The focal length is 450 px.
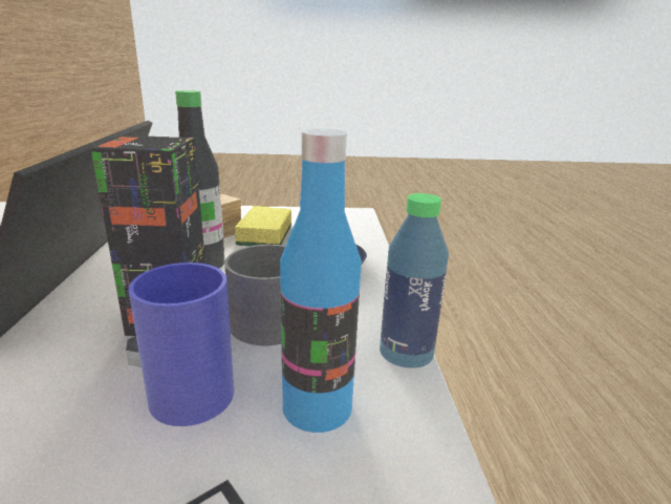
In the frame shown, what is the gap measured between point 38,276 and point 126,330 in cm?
11.9

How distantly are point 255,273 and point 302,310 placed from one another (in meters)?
0.21

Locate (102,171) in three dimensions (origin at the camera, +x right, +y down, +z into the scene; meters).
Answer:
(-0.209, -0.072, 0.405)

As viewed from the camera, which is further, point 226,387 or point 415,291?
point 415,291

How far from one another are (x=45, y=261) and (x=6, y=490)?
0.841 feet

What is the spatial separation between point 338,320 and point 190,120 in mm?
357

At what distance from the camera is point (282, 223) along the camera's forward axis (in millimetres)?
719

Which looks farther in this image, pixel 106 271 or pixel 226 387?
pixel 106 271

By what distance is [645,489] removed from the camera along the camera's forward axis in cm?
119.7

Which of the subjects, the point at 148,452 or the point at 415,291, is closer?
the point at 148,452

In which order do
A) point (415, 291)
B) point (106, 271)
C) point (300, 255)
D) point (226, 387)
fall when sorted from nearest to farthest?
point (300, 255)
point (226, 387)
point (415, 291)
point (106, 271)

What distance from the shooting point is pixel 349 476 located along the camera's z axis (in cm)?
32.6

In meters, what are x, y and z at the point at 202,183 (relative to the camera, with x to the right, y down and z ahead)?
(-0.168, -0.087, 0.571)

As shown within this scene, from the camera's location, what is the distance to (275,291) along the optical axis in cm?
44.4

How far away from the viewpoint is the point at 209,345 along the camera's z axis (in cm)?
34.7

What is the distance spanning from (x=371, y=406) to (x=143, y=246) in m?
0.26

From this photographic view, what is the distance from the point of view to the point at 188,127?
0.55 m

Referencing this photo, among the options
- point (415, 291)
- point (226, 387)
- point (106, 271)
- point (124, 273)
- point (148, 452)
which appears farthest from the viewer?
point (106, 271)

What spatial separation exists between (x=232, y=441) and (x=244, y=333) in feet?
0.43

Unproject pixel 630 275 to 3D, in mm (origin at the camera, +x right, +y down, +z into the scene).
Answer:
(1577, 126, 2417)

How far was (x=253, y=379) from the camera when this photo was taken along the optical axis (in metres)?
0.42

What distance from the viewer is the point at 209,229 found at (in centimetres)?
59.8

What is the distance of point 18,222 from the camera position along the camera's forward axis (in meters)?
0.39
